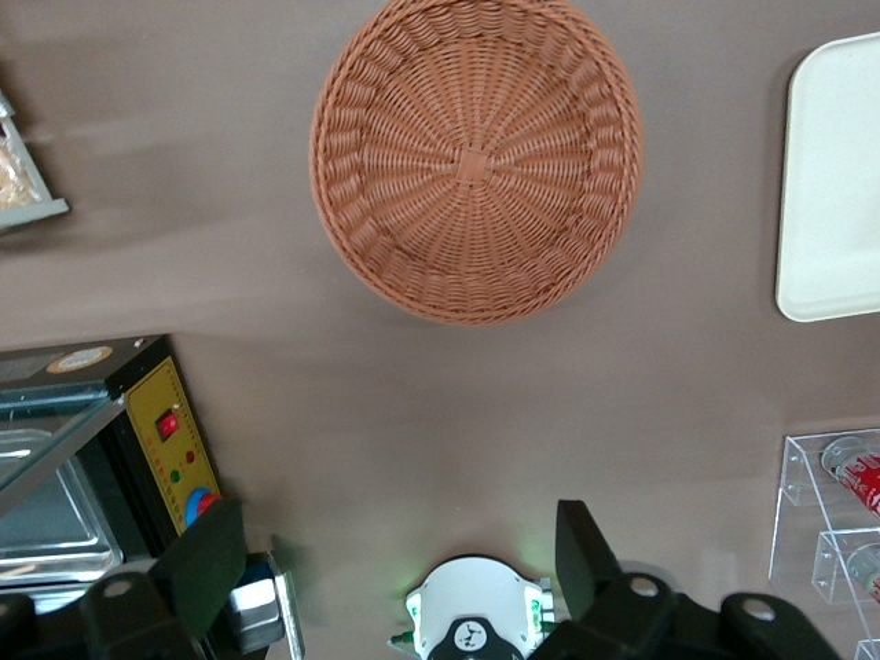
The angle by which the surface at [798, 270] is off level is 0 degrees.
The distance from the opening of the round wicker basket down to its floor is 4 cm.
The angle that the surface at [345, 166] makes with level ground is 58 degrees.
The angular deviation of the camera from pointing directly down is 22 degrees.
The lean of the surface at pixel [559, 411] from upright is 90 degrees.
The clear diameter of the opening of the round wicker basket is 27 cm.
